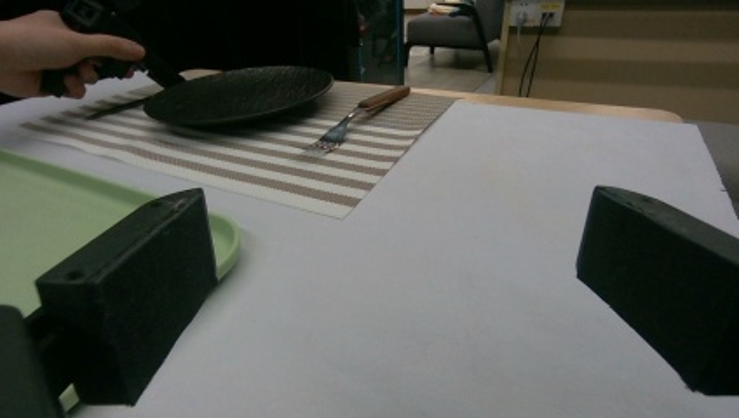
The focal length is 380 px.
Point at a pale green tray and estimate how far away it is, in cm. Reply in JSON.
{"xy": [63, 204], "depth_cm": 27.3}
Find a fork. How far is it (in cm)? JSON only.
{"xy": [380, 100], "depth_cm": 40.0}
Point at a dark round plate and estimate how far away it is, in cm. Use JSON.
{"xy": [234, 96], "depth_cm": 45.7}
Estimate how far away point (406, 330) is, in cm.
16.8
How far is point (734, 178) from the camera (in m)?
1.31
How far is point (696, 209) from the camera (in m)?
0.23
